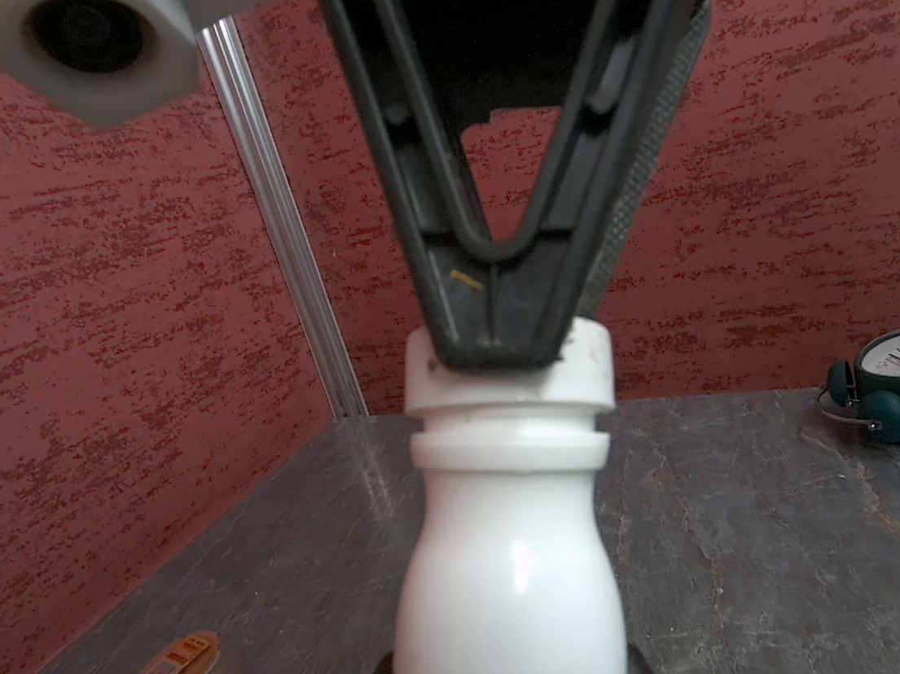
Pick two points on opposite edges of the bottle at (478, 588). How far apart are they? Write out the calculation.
Real size ≈ 3.0 cm
Endpoints: (402, 588), (618, 588)
Size in pixels = 618 - 402 = 216 px
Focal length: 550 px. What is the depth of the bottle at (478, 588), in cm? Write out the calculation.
Depth = focal length * real size / size in pixels = 550 * 3.0 / 216 = 7.6 cm
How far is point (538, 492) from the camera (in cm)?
7.3
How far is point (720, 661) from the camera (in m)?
0.297
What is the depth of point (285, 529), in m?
0.529
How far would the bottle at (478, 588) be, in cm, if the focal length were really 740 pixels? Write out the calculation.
Depth = focal length * real size / size in pixels = 740 * 3.0 / 216 = 10.3 cm
